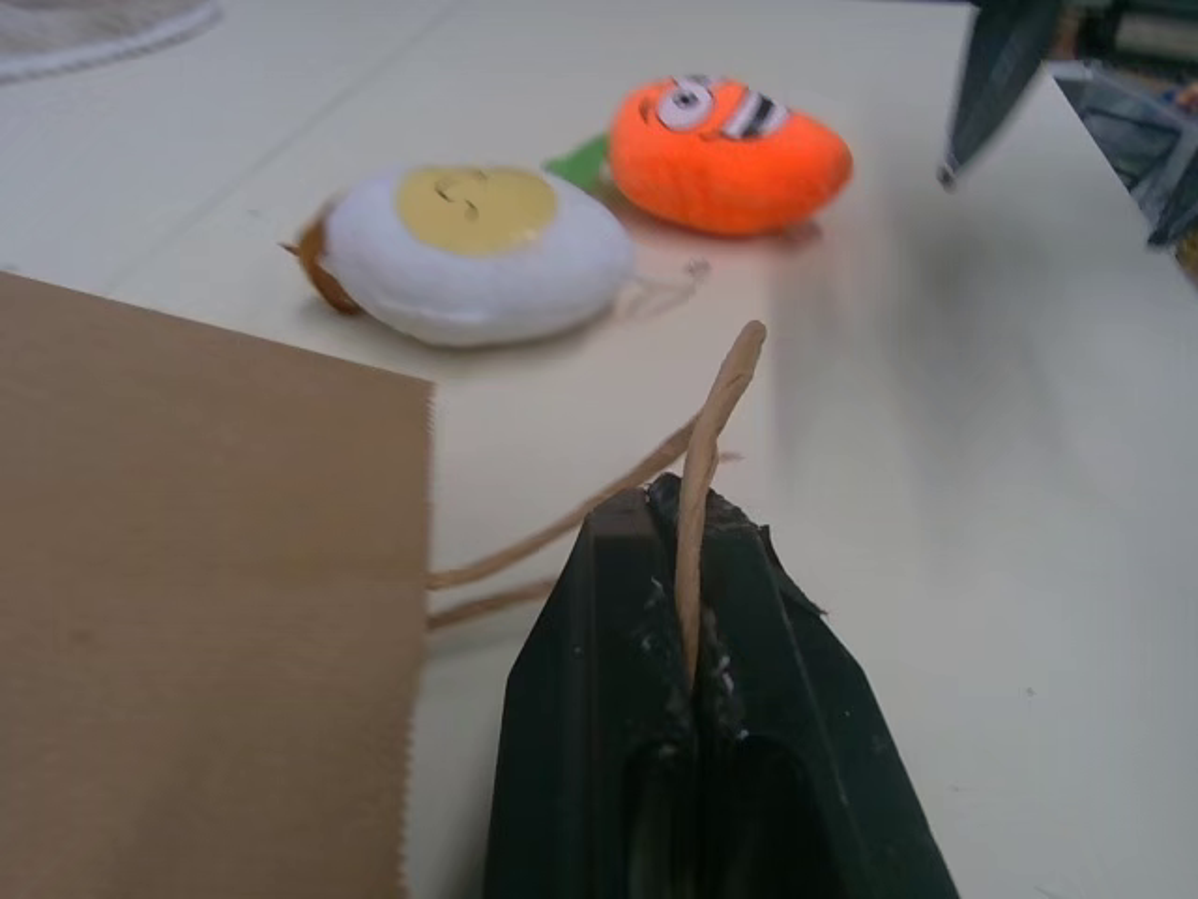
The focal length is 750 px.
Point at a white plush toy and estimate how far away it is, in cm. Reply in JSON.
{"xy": [463, 257], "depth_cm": 20.3}
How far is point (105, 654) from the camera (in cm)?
9.1
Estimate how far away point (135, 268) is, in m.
0.27
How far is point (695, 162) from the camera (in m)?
0.25
